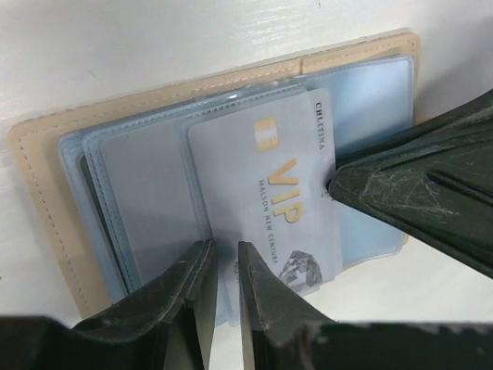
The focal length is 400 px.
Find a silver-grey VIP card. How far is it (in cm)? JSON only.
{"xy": [262, 148], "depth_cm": 14.0}
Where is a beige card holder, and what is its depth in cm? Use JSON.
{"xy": [33, 135], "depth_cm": 11.8}
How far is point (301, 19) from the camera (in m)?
0.14
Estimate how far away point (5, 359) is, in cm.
3.1
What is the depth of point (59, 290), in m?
0.14
